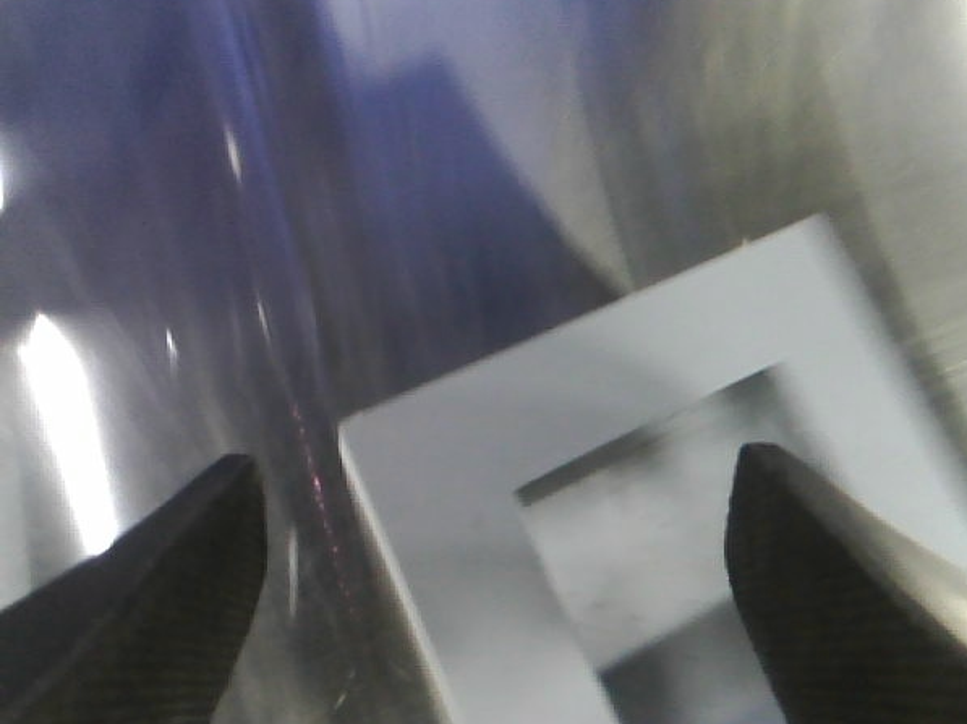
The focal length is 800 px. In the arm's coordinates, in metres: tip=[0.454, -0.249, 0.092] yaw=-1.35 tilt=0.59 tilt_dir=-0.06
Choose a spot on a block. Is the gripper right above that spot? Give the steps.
Block: pixel (650, 483)
Spot straight below the gripper: (504, 502)
Error right in the picture ≈ 0.032 m
Error up in the picture ≈ 0.002 m
Picture right, in the arm's axes = (cos(yaw), sin(yaw)) = (cos(-1.35), sin(-1.35)) = (0.219, -0.976)
Picture up, in the arm's axes = (-sin(yaw), cos(yaw)) = (0.976, 0.219)
Move = error right × picture right + error up × picture up = 0.032 × (0.219, -0.976) + 0.002 × (0.976, 0.219) = (0.009, -0.031) m
New position = tip + move = (0.454, -0.249) + (0.009, -0.031) = (0.463, -0.280) m
Distance to move = √(0.009² + (-0.031)²) = 0.032 m
Lined up (within 0.02 m)? 0.032 ≥ 0.02, so no
